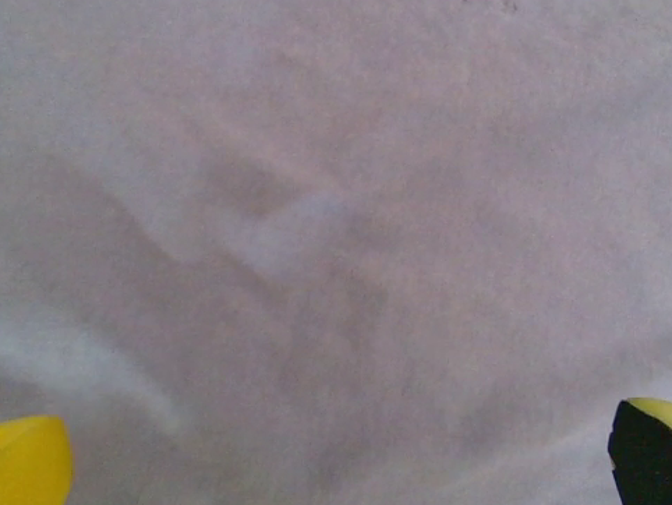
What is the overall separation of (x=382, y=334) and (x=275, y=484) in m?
0.045

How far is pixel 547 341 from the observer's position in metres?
0.160

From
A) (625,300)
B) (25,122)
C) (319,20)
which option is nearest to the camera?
(25,122)

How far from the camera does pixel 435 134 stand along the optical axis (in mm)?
150

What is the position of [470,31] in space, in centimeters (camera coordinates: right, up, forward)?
(3.9, 6.3, 15.4)

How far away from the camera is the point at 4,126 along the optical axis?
118mm

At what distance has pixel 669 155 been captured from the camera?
17.6cm

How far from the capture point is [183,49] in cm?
13.0

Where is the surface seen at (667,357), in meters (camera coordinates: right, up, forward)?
(0.104, -0.033, 0.173)

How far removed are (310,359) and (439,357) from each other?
1.42 inches

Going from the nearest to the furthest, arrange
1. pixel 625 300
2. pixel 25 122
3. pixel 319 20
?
1. pixel 25 122
2. pixel 319 20
3. pixel 625 300

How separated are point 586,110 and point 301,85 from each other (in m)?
0.090

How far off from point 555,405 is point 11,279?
0.145m

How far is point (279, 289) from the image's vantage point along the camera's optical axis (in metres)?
0.136

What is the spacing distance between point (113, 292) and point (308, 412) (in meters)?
0.055

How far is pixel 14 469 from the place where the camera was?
8.1cm

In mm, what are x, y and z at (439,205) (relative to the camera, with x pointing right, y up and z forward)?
(28, 13, 150)

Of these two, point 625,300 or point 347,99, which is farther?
point 625,300

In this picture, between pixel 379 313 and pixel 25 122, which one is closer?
pixel 25 122

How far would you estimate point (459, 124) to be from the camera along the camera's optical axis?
0.152 m

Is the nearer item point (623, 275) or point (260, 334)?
point (260, 334)

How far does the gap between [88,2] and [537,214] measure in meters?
0.131

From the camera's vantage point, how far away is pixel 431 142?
5.90 inches
